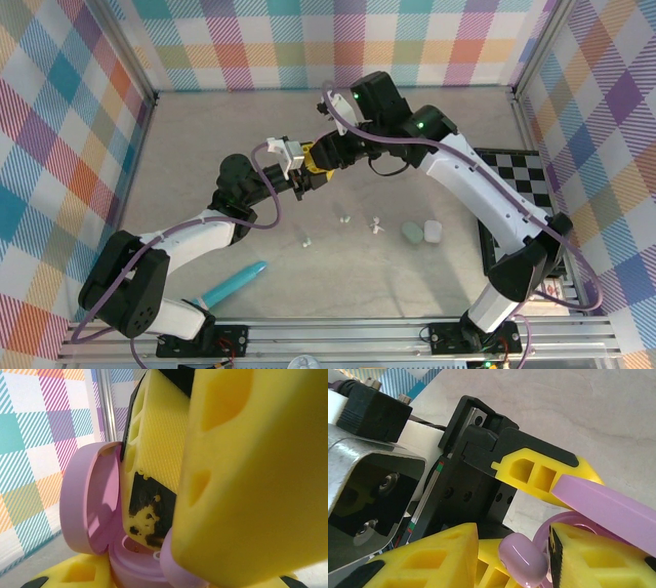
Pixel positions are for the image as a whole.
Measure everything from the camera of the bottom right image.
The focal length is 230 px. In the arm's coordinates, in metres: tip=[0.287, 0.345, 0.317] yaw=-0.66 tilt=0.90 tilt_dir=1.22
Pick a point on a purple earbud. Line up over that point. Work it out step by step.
Purple earbud: at (521, 564)
Where the gripper would land: (512, 535)
Gap right in the image ≈ 0.004 m
Gap up in the image ≈ -0.011 m
Image right, in the arm's axes = (cos(yaw), sin(yaw)) = (cos(-0.66), sin(-0.66)) = (0.790, -0.613)
Image up, in the arm's axes = (-sin(yaw), cos(yaw)) = (0.613, 0.790)
Move = gap right × image right + gap up × image up = 0.004 × (0.790, -0.613) + (-0.011) × (0.613, 0.790) = (-0.004, -0.011) m
New position = tip + move = (0.287, 0.345) + (-0.004, -0.011) = (0.283, 0.334) m
Distance to move = √((-0.004)² + (-0.011)²) = 0.012 m
Lined up to begin with (within 0.02 m)? 0.012 < 0.02, so yes
